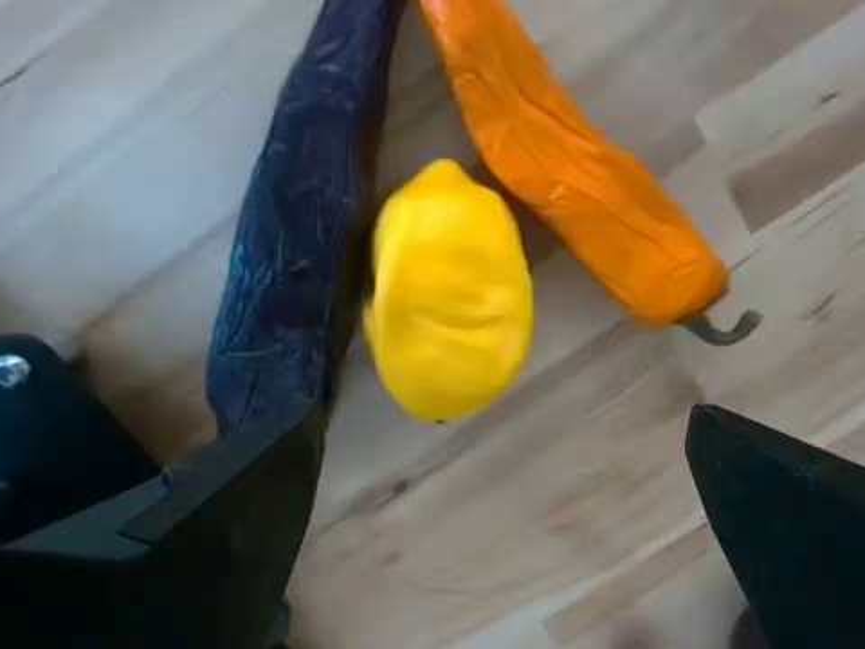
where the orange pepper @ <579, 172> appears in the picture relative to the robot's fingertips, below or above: Above
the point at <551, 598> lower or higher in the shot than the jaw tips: Lower
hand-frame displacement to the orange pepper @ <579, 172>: Right 1 inch; up 2 inches; forward 3 inches
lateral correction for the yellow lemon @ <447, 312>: Left
